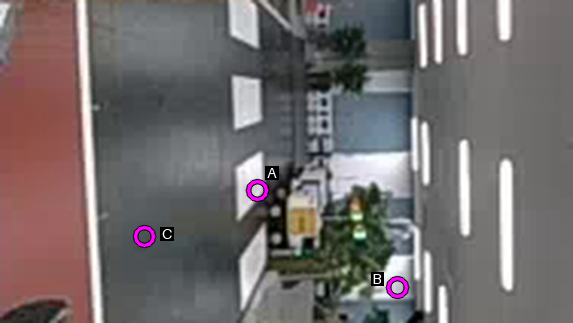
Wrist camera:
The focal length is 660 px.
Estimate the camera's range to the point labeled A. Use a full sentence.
The point labeled A is at a depth of 8.23 m.
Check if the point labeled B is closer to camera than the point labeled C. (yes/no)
No
